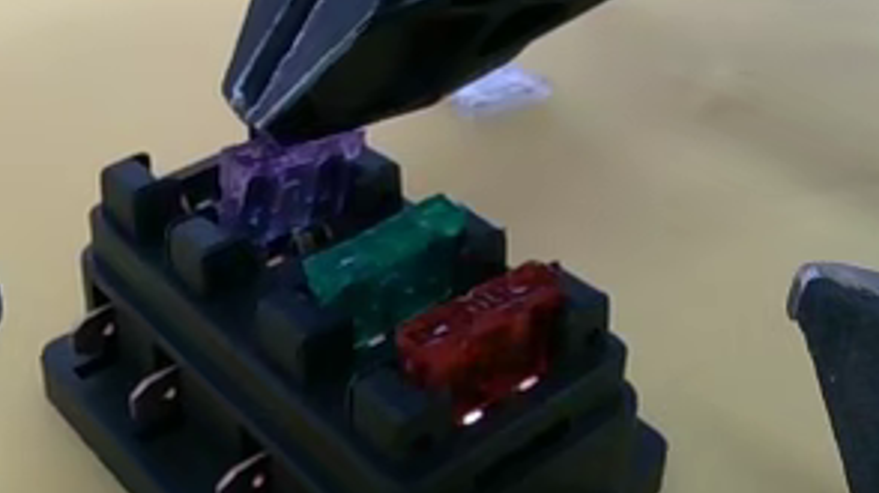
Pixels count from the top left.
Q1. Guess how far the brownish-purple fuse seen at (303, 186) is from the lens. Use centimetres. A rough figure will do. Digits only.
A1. 14

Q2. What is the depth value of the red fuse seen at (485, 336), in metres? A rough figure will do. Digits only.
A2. 0.12

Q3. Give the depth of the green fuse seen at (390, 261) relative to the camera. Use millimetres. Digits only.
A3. 128

